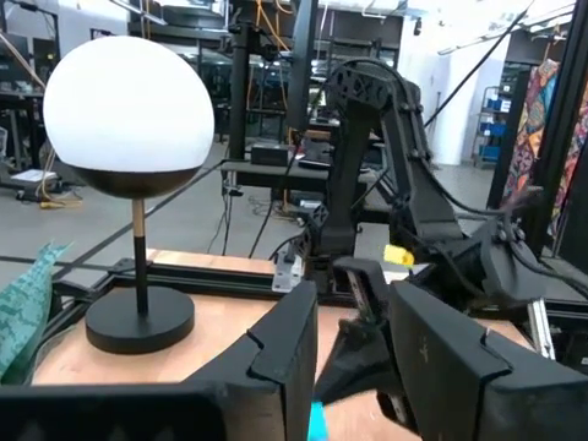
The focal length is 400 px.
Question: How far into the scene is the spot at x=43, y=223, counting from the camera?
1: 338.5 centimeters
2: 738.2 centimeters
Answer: 1

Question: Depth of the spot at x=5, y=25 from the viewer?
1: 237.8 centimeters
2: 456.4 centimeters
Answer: 2

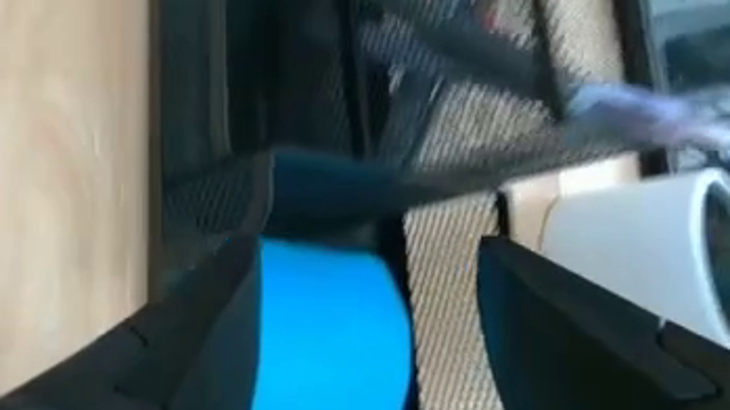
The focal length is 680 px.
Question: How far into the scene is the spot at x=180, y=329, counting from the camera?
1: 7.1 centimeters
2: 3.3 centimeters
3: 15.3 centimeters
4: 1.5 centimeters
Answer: 1

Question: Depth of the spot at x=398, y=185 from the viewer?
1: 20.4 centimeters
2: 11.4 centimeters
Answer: 1

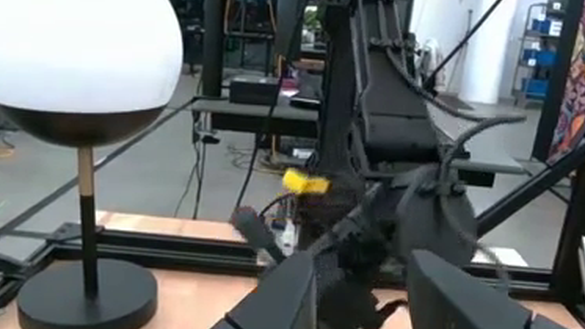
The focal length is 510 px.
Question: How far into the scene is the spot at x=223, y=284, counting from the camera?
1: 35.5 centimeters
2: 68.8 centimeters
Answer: 2

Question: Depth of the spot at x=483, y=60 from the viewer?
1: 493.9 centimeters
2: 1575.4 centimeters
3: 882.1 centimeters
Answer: 1

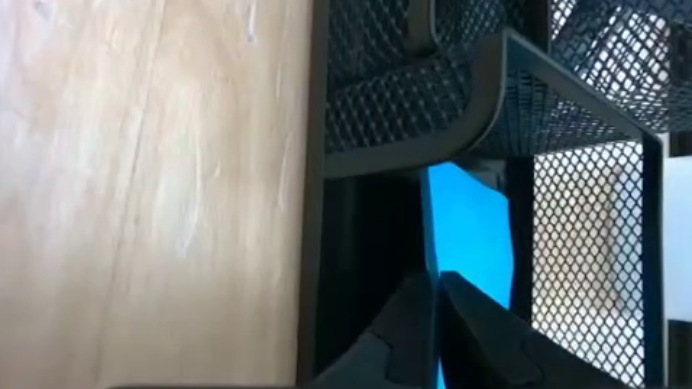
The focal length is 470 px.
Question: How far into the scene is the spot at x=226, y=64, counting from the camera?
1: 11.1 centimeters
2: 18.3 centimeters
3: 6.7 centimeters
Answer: 1

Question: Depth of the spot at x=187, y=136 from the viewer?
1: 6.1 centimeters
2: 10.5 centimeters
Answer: 2

